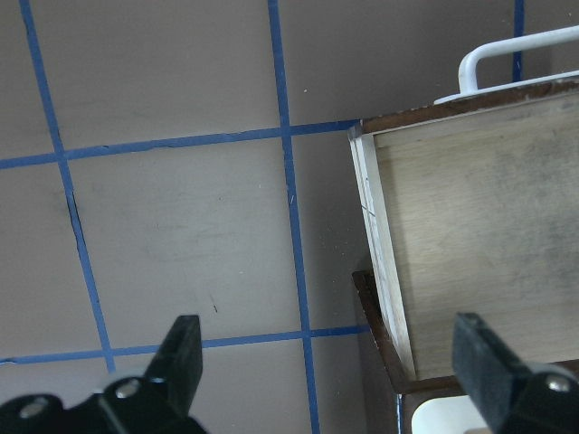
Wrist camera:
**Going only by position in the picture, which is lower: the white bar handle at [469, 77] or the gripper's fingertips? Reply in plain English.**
In the picture, the gripper's fingertips appear lower than the white bar handle at [469, 77].

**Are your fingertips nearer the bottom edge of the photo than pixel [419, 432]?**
No.

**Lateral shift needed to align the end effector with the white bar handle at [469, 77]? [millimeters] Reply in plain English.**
To be in line with the white bar handle at [469, 77], the fingertips should slide 104 millimeters to the right.

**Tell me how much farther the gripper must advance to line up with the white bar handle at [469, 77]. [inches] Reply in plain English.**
For the fingertips to be even with the white bar handle at [469, 77], the arm must advance 6 inches.

